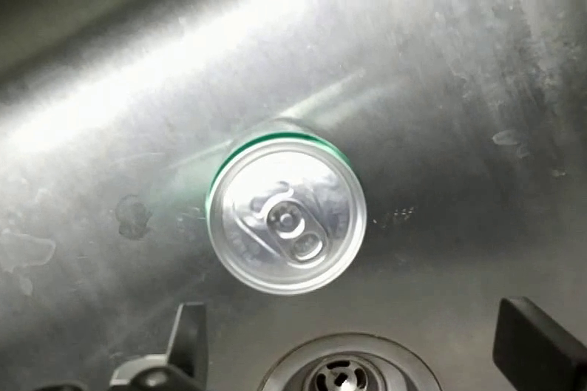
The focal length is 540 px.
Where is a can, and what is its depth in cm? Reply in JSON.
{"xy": [285, 202], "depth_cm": 26.5}
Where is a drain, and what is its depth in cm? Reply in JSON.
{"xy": [351, 386], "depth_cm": 32.6}
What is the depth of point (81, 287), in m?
0.30
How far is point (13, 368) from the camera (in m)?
0.32
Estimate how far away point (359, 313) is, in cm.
30.3
